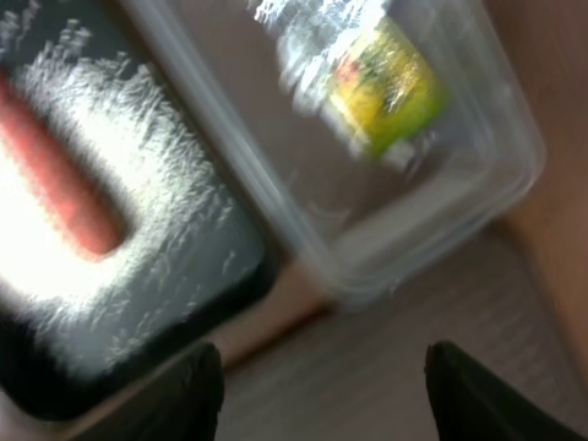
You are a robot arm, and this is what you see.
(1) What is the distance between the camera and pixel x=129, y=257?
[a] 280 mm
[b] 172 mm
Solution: a
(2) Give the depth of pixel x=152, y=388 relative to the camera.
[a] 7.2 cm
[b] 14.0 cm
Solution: a
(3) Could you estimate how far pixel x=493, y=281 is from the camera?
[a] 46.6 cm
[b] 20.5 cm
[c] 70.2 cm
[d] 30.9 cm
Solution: d
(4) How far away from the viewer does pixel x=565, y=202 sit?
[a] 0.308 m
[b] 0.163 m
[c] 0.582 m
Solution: a
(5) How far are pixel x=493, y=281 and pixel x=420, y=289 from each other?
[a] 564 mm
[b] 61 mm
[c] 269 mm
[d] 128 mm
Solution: b
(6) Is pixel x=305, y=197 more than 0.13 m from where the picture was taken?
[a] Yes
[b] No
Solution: a
